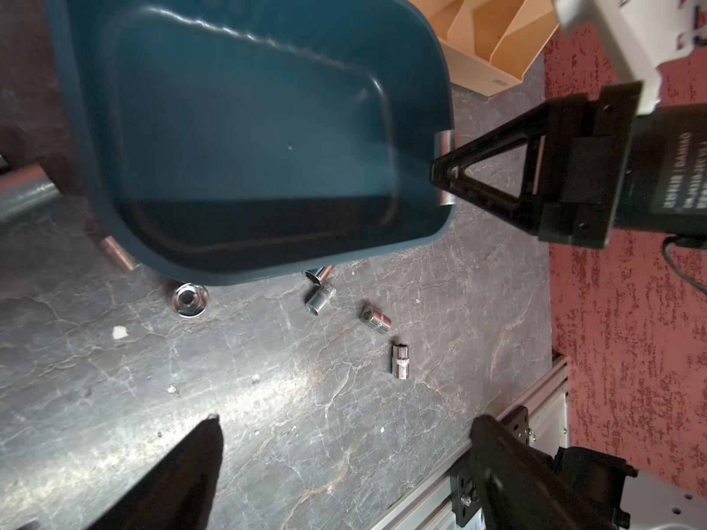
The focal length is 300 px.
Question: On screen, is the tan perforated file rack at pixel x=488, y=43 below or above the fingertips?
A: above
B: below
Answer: A

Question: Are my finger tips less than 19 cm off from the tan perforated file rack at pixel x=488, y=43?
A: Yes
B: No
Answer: B

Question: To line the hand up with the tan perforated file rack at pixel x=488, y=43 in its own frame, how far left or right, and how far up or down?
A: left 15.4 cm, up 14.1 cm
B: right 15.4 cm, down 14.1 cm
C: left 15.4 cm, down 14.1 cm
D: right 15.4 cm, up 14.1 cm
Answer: D

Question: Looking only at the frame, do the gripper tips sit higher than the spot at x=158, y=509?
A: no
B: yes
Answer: B

